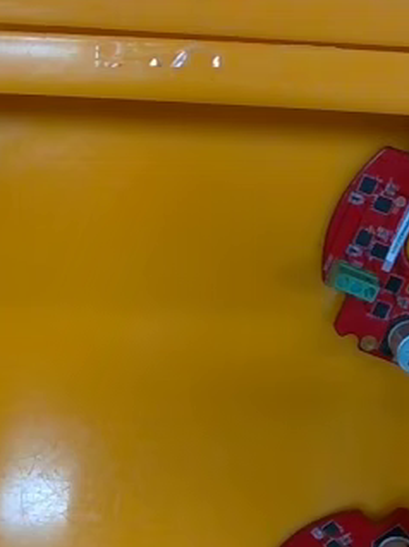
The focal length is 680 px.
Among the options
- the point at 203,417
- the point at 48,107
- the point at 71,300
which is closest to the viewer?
the point at 48,107

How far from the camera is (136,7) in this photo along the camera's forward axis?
0.165 m

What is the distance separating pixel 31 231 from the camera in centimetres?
24.3

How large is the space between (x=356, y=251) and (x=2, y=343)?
0.138 metres

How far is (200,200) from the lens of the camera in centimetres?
24.7

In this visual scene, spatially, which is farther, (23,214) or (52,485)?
(52,485)

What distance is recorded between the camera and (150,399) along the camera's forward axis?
271mm

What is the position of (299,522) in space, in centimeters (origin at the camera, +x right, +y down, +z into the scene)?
(4.1, 10.7, 29.8)

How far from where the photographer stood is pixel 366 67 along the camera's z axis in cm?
17.6

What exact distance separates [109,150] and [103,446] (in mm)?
121

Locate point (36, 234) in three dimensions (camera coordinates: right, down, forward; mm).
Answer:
(-62, -14, 244)

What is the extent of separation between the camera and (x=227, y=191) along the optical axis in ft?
0.812

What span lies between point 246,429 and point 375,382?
54 mm

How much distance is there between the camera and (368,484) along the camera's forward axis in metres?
0.295

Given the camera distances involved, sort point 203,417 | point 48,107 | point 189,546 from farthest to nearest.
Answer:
point 189,546 → point 203,417 → point 48,107

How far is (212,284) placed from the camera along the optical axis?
0.258 metres

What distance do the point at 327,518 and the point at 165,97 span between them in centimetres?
20.5

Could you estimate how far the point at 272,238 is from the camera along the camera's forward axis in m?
0.255

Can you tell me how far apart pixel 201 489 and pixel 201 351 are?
0.064 metres

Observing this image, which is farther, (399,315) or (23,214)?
(399,315)

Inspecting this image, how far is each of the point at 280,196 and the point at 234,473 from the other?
0.118 metres

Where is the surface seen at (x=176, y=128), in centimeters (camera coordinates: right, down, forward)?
(-1.0, -5.1, 23.8)

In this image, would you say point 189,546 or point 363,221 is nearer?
point 363,221
